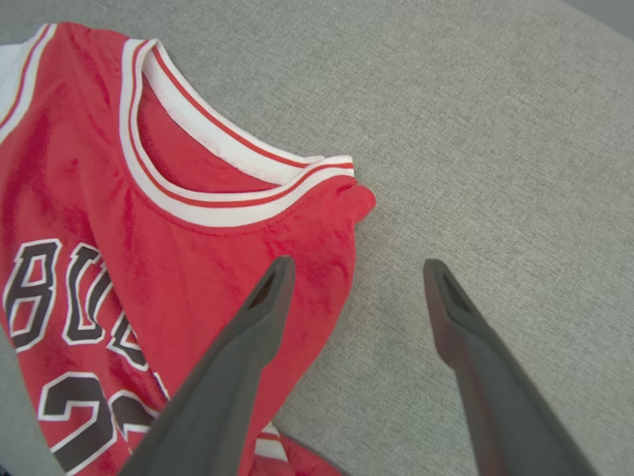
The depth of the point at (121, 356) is 18 cm.
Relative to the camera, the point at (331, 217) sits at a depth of 16 cm.
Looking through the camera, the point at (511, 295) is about 17 cm away.
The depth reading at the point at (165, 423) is 6 cm.
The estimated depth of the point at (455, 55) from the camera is 20 cm.
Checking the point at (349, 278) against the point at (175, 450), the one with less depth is the point at (175, 450).
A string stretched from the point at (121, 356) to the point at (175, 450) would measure 15 cm.
